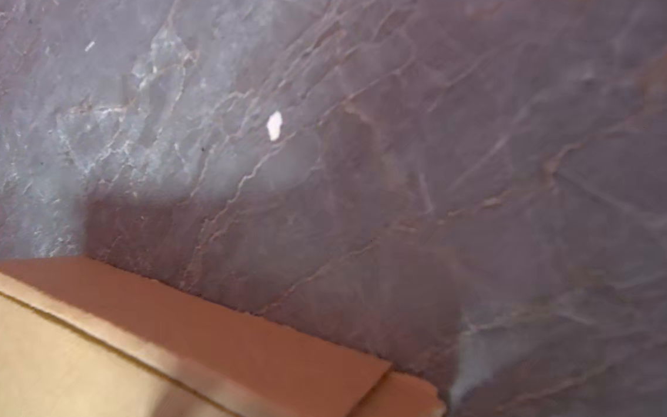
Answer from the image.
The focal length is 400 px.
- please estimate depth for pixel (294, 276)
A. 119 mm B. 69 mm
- A
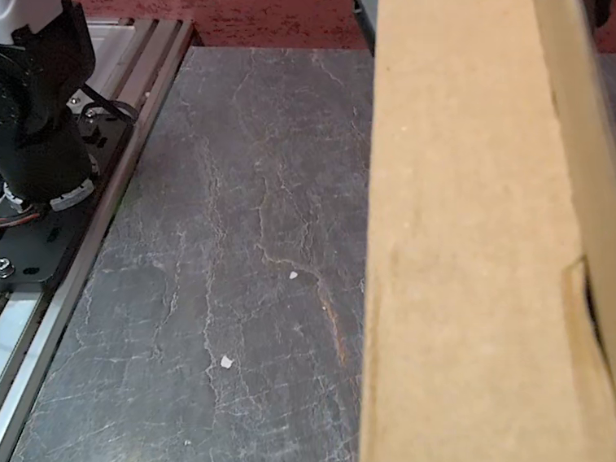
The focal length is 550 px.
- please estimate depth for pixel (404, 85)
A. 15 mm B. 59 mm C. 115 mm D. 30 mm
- C
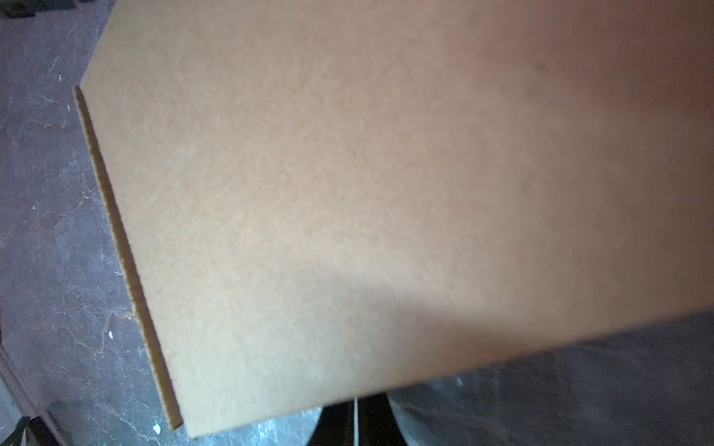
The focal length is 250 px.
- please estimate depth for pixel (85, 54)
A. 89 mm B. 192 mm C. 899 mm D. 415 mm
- B
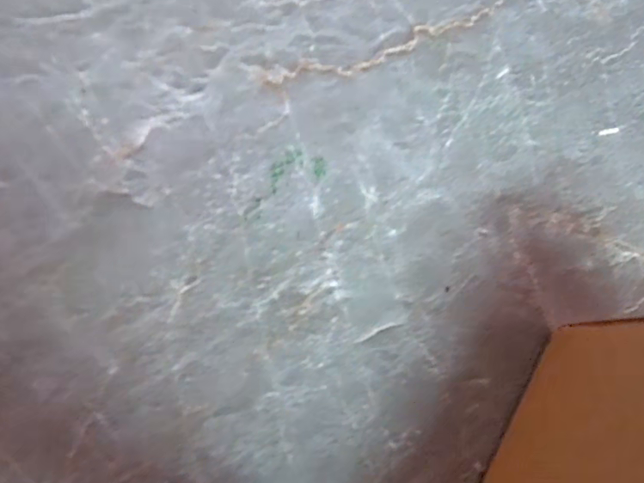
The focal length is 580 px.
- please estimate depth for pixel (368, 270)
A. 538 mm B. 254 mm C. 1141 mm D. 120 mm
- D
